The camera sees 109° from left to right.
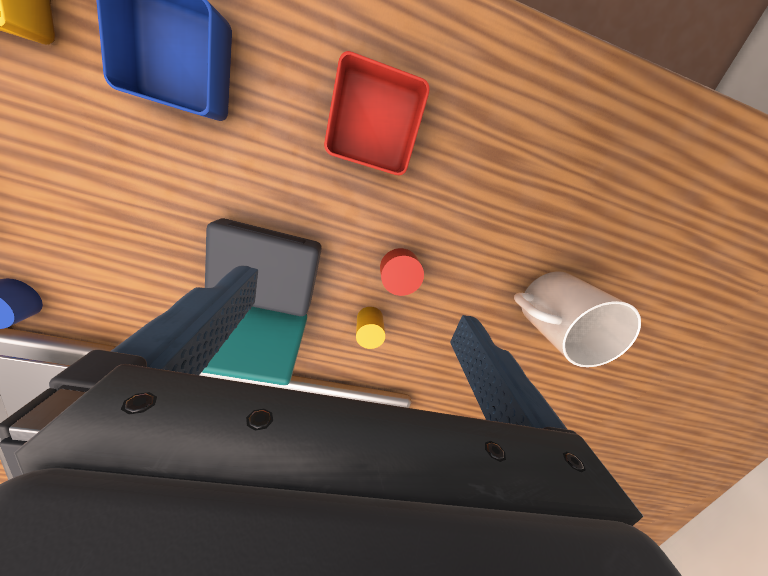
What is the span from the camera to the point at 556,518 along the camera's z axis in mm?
52

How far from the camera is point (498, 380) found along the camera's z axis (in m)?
0.112

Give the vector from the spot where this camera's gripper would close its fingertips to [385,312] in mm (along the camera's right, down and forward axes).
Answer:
(14, 26, 270)

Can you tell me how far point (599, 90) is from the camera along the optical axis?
0.319m

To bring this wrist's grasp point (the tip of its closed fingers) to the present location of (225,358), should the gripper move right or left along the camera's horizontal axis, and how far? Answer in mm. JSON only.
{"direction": "left", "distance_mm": 180}

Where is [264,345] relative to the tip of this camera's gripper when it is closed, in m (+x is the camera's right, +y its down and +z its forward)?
(-0.141, 0.062, 0.202)

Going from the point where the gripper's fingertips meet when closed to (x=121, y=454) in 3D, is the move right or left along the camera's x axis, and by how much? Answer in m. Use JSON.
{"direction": "left", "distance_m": 0.028}

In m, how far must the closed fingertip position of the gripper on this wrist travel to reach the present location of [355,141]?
0.250

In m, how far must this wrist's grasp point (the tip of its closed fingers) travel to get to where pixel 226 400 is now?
0.100

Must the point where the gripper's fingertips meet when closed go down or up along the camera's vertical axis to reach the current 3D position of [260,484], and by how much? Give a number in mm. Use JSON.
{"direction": "down", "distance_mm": 20}

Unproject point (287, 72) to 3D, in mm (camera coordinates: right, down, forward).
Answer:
(-102, -228, 294)

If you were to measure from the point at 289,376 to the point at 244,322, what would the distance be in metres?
0.093

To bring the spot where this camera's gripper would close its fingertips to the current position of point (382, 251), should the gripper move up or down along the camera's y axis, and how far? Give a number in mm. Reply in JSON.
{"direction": "up", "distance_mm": 62}

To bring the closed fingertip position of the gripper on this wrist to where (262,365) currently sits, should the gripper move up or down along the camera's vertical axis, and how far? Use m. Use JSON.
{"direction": "down", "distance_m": 0.084}

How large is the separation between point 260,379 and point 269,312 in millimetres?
88

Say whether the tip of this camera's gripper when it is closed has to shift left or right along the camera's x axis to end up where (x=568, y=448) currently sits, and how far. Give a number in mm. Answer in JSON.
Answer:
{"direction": "right", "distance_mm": 57}

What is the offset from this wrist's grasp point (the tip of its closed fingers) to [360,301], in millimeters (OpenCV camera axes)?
(-23, 9, 259)

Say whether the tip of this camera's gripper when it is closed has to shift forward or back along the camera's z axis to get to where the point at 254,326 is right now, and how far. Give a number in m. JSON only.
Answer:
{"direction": "forward", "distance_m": 0.211}

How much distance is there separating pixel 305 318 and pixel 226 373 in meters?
0.114

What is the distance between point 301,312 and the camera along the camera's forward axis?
0.368 m
